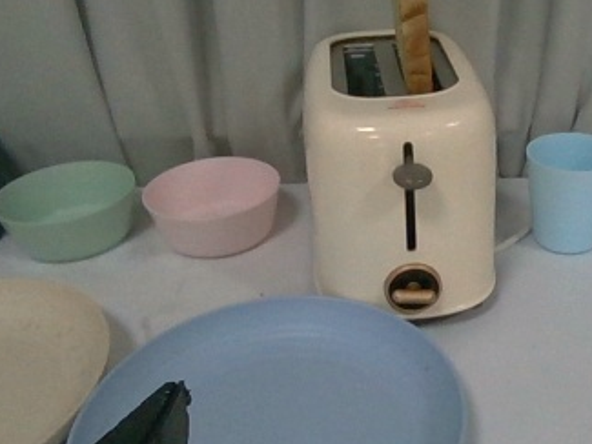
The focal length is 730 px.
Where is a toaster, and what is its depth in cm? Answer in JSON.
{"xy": [401, 164], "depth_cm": 45.8}
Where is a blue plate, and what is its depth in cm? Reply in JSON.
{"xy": [328, 415], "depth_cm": 44.8}
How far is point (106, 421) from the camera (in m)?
0.425
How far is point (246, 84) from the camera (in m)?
0.642
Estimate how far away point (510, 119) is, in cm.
67.5
